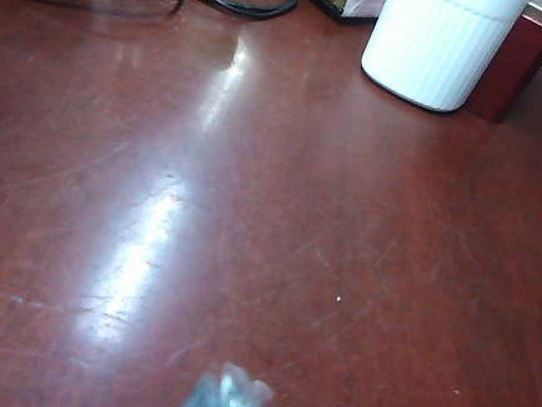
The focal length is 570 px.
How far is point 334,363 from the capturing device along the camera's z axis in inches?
9.14

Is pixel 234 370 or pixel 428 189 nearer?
pixel 234 370

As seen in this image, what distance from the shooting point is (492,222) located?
337mm

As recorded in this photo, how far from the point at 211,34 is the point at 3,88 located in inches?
6.23

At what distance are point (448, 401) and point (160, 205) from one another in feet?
0.492

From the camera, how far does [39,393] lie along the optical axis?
189mm

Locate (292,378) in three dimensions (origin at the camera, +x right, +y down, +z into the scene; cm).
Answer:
(0.8, 6.7, 22.2)

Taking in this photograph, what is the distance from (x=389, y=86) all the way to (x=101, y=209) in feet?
0.813

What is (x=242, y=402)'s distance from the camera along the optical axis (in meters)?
0.209

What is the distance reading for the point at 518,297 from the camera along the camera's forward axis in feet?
0.973

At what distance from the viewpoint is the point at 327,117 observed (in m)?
0.367

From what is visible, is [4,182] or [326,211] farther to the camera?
[326,211]

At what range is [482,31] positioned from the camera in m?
0.372

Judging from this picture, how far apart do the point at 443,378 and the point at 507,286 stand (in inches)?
3.19

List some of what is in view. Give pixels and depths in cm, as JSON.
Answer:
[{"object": "holder", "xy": [443, 25], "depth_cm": 37.6}]

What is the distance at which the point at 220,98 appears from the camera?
344 mm

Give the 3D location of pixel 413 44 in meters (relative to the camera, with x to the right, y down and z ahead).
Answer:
(0.100, -0.111, 0.392)

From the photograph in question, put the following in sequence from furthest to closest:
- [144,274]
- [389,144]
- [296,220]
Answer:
[389,144] → [296,220] → [144,274]
